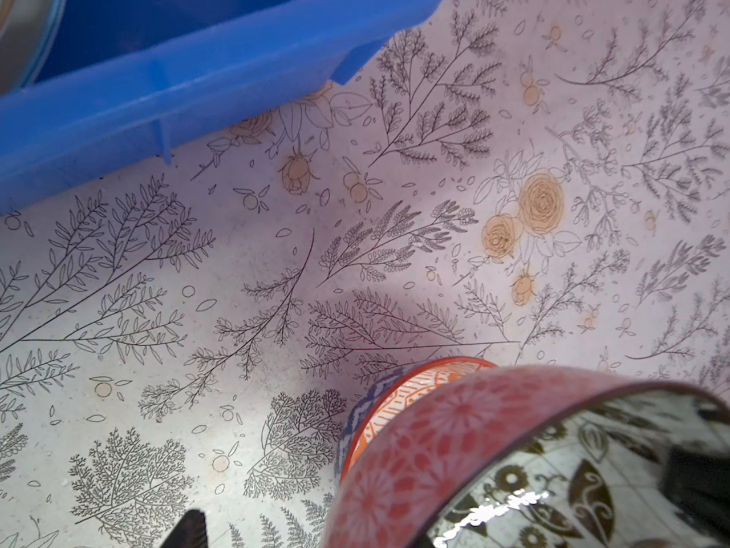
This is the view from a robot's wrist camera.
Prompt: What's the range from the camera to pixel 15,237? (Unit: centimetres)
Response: 15.4 cm

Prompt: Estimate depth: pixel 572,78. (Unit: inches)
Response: 11.9 in

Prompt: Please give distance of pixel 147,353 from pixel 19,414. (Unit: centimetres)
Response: 6.3 cm

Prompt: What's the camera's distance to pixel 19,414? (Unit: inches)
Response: 6.0 in

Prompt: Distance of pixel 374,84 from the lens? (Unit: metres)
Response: 0.235 m

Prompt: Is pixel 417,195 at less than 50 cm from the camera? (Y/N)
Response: Y

